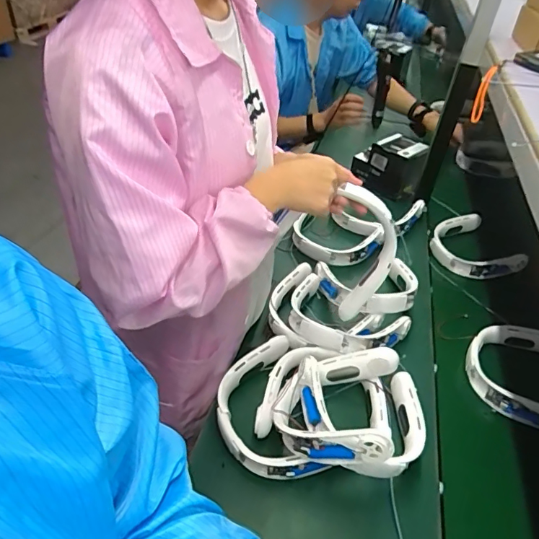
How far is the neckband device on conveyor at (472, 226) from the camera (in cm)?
124.9
